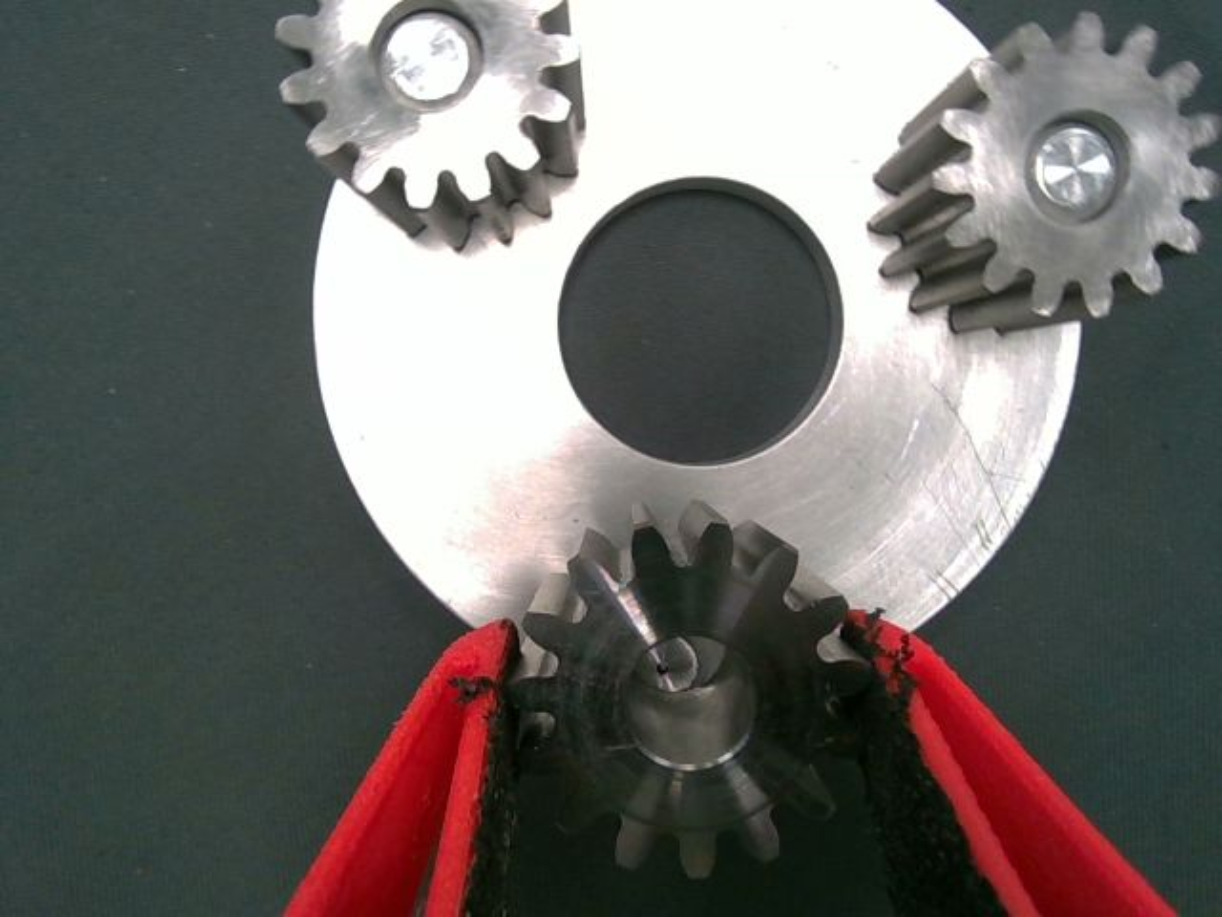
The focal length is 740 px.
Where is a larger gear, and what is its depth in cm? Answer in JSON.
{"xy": [701, 677], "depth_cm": 9.0}
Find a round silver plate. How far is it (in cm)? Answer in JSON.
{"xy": [482, 467], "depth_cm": 13.4}
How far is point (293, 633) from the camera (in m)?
0.143
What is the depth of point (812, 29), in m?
0.130
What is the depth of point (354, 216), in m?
0.130
